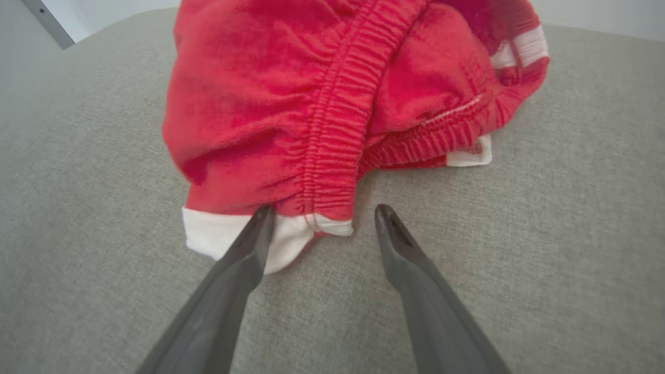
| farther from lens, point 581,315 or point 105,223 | point 105,223 |
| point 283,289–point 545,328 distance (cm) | 10.2 |
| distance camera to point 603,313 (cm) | 8.7 |
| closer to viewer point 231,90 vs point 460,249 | point 231,90 |
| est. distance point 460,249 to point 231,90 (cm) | 10.7 |
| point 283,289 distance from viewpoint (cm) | 11.2 |
